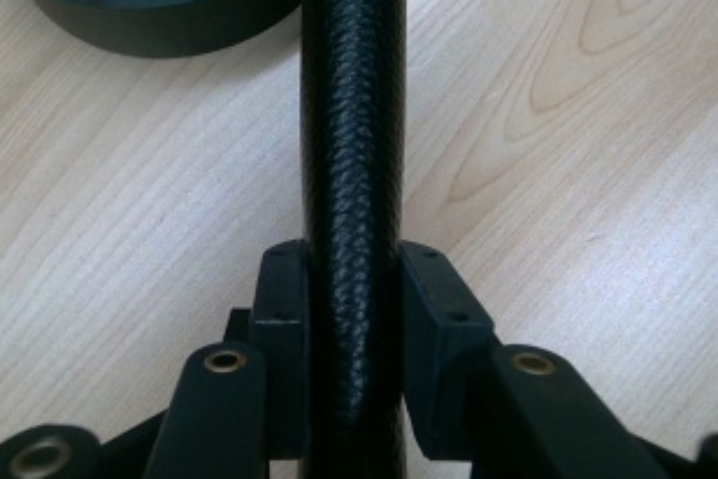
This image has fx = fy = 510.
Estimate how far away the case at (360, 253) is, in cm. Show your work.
Physical size ≈ 1.7 cm
Edges: (310, 253), (398, 253)
Size in the image = 398 - 310 = 88 px
Distance = focal length * physical size / size in the image = 510 * 1.7 / 88 = 9.9 cm
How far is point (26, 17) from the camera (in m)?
0.205
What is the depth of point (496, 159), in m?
0.182
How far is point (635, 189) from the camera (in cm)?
17.6
